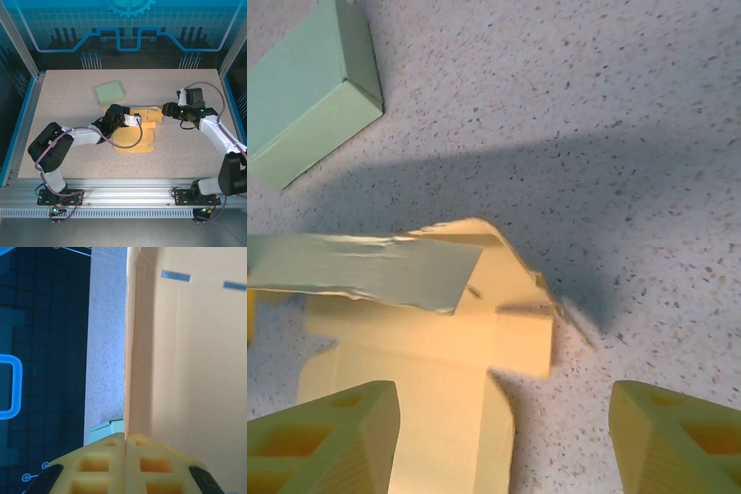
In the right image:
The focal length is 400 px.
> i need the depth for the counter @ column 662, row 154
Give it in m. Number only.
0.23
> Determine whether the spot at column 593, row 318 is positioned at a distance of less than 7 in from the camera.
No
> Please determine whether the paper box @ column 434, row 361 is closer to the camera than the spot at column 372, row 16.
Yes
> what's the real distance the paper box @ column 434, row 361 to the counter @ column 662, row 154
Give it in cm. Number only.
20
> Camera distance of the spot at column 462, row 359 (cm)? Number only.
27
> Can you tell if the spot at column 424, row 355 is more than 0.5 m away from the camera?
No
